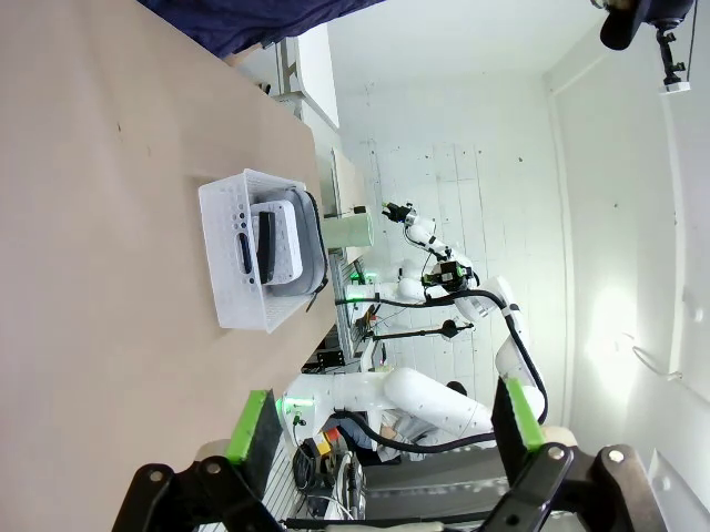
The camera is separated from pixel <183, 372> by 43.3cm.
Of the basket near <227, 272> and pixel <158, 350>, nearest the camera position is pixel <158, 350>.
Along the optical axis, pixel <628, 309> is offset behind pixel <164, 91> by 217.2cm.
Seen from the camera, pixel <371, 79> lies further off than pixel <530, 447> by about 372.7cm.
Pixel <371, 79> and the basket near <227, 272> sit about 396.3cm from each other.
Along the camera's viewing axis, pixel <388, 239> is 410.8cm out.
Pixel <628, 309> and pixel <164, 91> sit about 316.2cm from each other.
